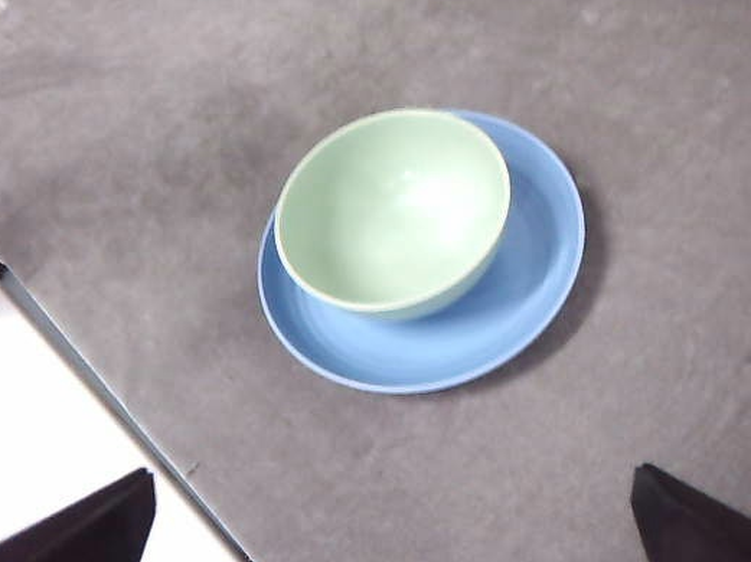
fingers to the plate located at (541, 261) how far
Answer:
Approximately 11.0 in.
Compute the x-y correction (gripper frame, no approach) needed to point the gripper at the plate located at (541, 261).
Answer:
Move the gripper 3.4 in to the right and 1.1 in down.
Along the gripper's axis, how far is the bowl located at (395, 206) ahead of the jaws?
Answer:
The bowl located at (395, 206) is 12.3 in ahead.
